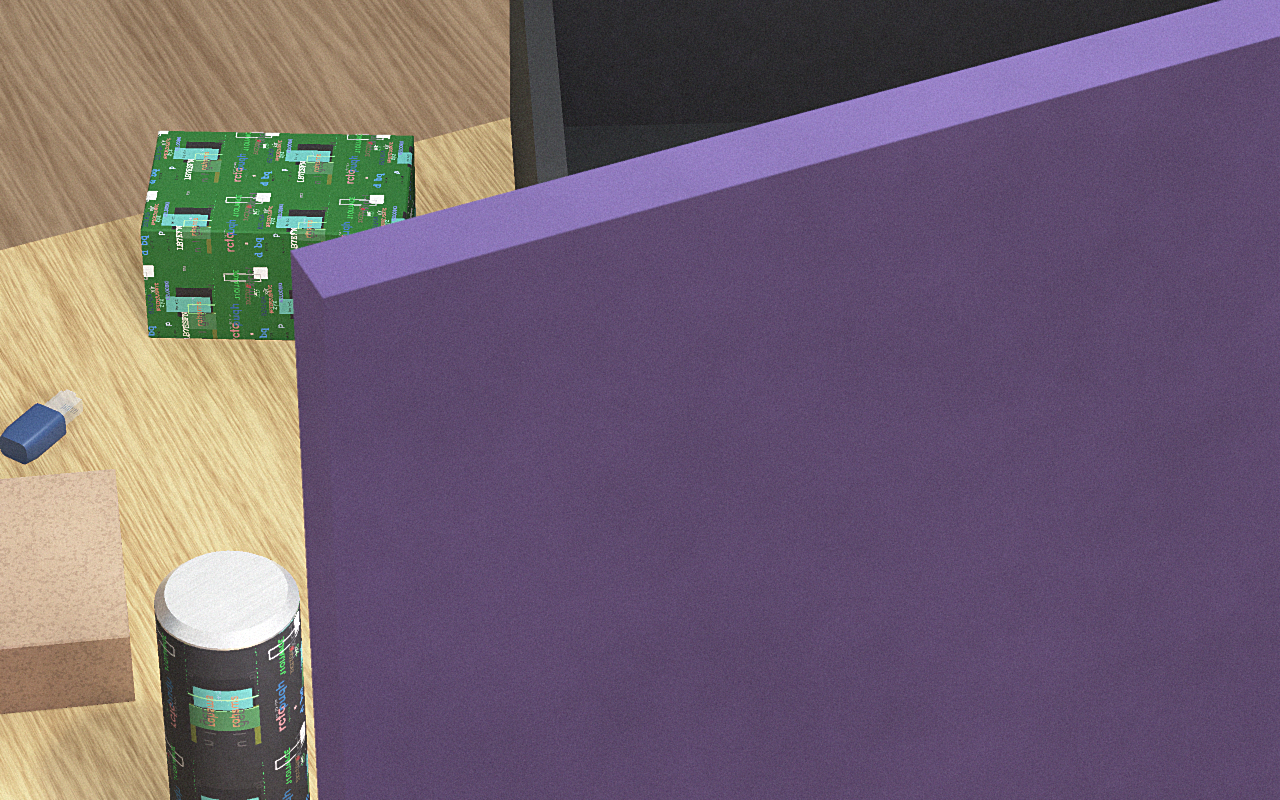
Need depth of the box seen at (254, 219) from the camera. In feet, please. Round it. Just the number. 6
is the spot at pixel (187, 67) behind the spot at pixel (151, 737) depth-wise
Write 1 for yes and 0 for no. 1
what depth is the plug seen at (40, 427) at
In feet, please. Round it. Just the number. 5
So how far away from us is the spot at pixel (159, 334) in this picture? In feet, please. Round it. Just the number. 6
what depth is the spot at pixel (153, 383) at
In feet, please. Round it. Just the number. 6
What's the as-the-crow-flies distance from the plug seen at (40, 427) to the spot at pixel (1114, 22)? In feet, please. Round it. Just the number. 2
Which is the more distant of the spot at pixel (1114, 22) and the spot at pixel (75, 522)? spot at pixel (1114, 22)
